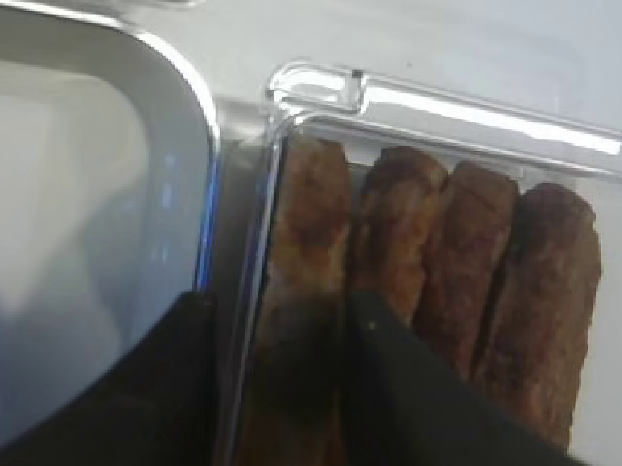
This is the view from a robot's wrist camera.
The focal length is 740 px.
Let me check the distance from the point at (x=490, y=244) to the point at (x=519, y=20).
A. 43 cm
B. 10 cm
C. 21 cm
B
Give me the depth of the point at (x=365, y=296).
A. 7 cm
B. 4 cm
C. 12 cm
C
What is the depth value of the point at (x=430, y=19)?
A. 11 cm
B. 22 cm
B
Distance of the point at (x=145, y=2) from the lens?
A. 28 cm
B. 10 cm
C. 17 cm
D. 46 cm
C
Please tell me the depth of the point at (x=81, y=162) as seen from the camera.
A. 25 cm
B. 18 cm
B
